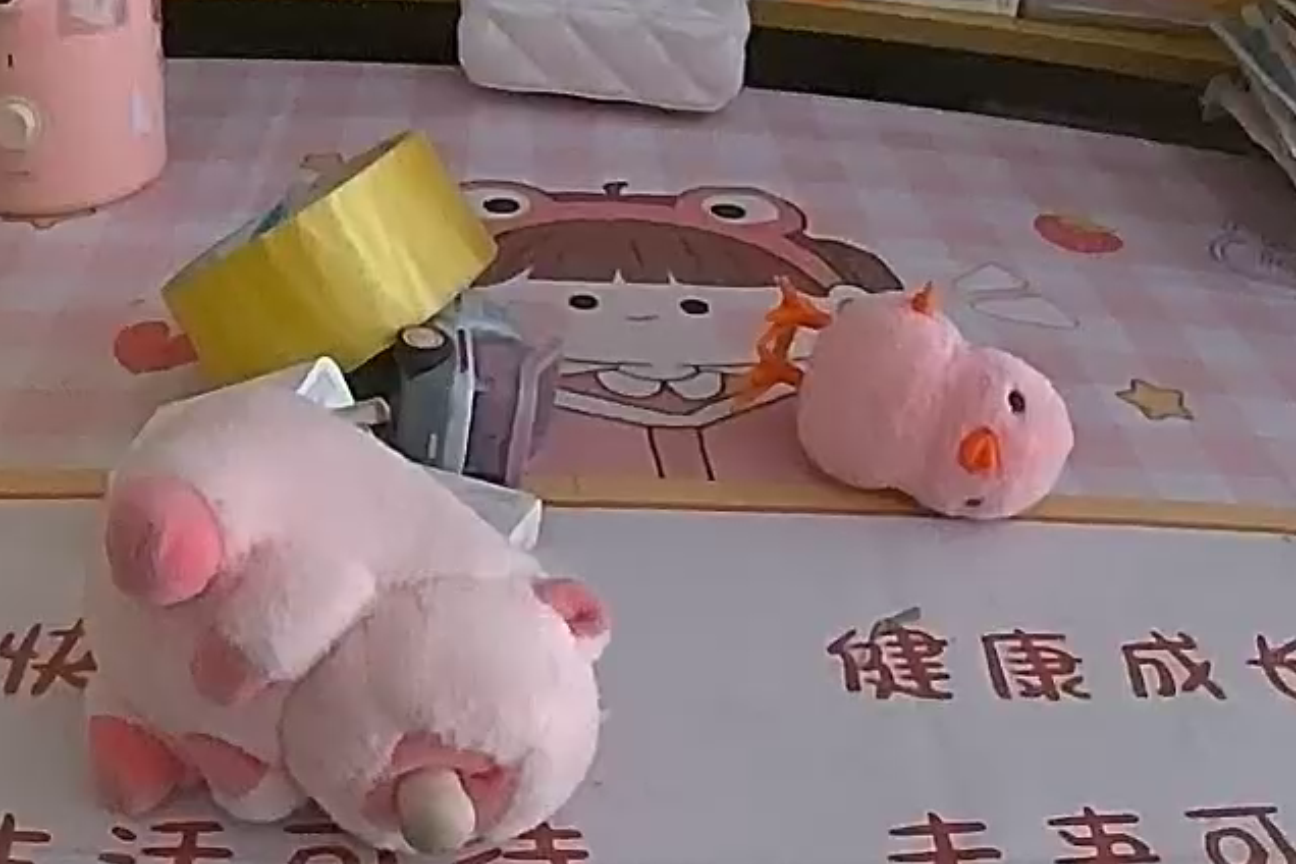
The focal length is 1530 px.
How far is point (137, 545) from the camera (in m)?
0.251
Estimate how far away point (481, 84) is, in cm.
62.9
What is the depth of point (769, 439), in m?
0.442
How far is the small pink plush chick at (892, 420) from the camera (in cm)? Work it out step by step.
Real size ≈ 5.0 cm
Endpoints: (844, 481), (960, 337)
Size in pixels = √((960 - 844)² + (481 - 337)²) = 185 px
Distance = focal length × real size / size in pixels = 1530 × 5.0 / 185 = 41.4 cm
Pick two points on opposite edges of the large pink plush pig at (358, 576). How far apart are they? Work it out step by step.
Real size ≈ 7.3 cm
Endpoints: (321, 817), (379, 440)
Size in pixels = √((379 - 321)² + (817 - 440)²) = 381 px
